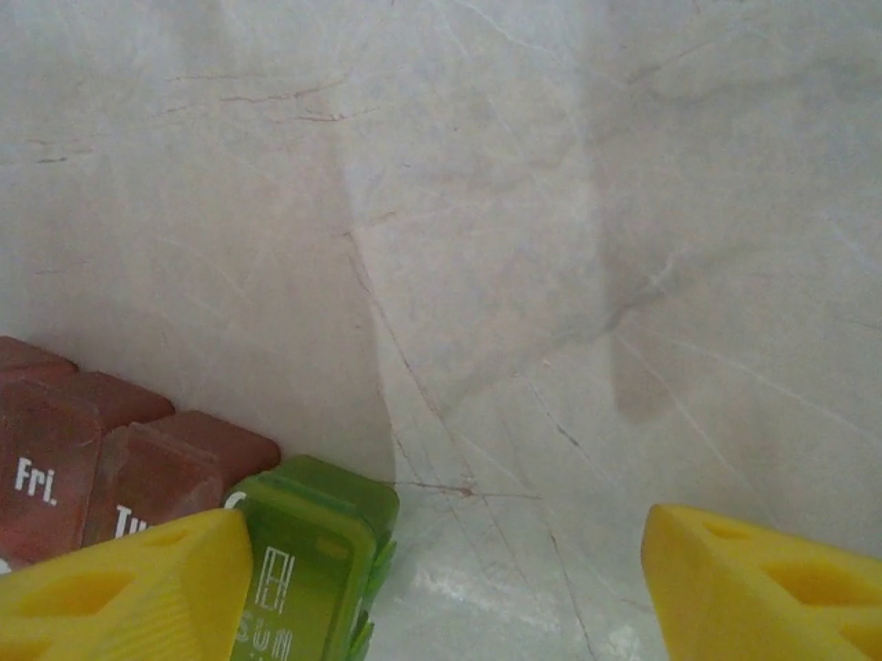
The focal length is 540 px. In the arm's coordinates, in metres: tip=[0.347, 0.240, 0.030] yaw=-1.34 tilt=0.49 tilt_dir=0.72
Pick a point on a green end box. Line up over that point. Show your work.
Green end box: pixel (320, 519)
Going straight down, the gripper lands at: (463, 502)
Gap right in the picture ≈ -0.021 m
Gap up in the picture ≈ 0.004 m
Picture right, in the arm's axes = (cos(yaw), sin(yaw)) = (cos(-1.34), sin(-1.34)) = (0.229, -0.973)
Picture up, in the arm's axes = (-sin(yaw), cos(yaw)) = (0.973, 0.229)
Move = gap right × picture right + gap up × picture up = -0.021 × (0.229, -0.973) + 0.004 × (0.973, 0.229) = (-0.001, 0.021) m
Target = tip + move = (0.347, 0.240) + (-0.001, 0.021) = (0.346, 0.261) m
Distance to move = √((-0.001)² + 0.021²) = 0.021 m
Lined up before moving (within 0.02 m)? 0.021 ≥ 0.02, so no
